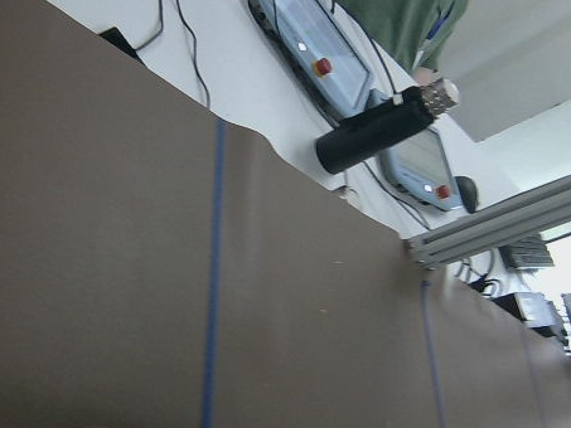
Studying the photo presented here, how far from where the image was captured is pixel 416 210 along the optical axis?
1.10 meters

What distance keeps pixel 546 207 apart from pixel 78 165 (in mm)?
576

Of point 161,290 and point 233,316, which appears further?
point 233,316

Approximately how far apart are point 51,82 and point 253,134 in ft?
0.75

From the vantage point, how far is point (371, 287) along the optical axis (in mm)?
670

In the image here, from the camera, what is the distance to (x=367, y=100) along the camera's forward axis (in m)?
1.08

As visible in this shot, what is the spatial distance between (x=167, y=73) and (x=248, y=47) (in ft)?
0.69

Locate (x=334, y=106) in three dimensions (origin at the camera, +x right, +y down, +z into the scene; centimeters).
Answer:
(8.0, -17.6, 96.3)

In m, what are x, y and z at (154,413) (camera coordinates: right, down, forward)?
(-0.088, 0.135, 0.390)

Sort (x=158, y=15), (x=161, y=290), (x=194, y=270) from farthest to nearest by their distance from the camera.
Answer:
(x=158, y=15)
(x=194, y=270)
(x=161, y=290)

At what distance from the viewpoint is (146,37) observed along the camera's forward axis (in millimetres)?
680

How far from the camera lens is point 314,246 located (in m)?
0.61

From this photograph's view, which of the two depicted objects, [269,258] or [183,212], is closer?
[183,212]

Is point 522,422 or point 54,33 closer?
point 54,33

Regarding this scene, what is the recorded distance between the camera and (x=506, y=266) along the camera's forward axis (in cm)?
141.4

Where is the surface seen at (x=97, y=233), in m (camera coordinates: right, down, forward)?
(-0.134, 0.014, 0.410)

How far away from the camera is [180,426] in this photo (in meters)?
0.40

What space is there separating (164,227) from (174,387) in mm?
124

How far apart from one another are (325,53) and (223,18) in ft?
0.79

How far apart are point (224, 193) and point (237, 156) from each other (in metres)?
0.05

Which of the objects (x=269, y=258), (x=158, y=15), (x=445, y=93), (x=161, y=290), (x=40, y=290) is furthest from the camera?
(x=445, y=93)

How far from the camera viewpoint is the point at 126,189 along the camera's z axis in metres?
0.45

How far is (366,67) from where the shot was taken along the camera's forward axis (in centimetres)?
112.2
